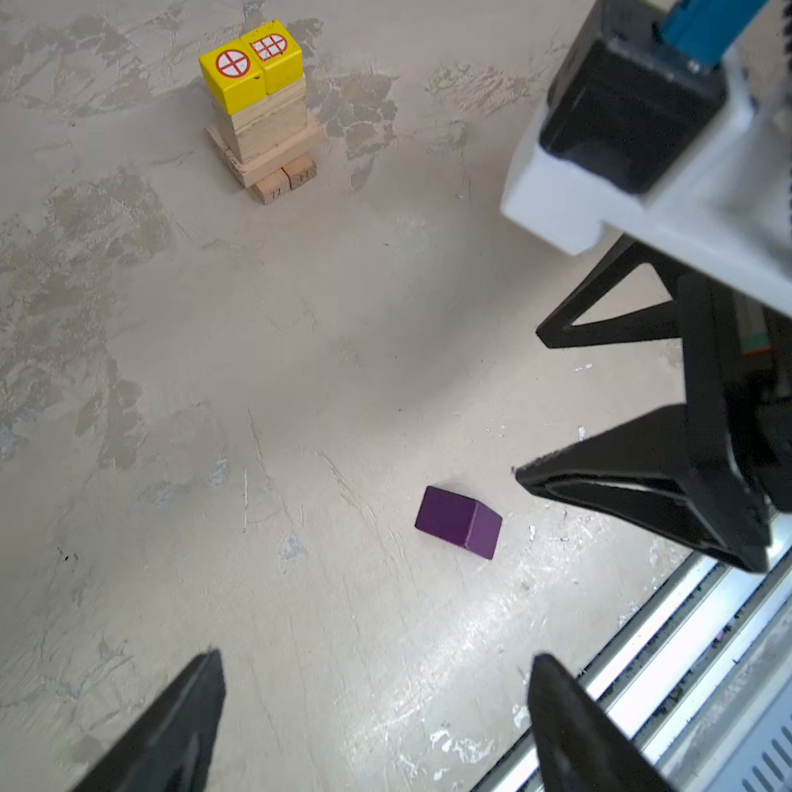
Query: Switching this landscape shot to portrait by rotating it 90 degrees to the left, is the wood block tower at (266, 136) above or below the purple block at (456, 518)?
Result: below
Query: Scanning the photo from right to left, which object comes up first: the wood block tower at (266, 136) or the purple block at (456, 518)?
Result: the purple block
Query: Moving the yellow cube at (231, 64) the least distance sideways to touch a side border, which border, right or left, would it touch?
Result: left
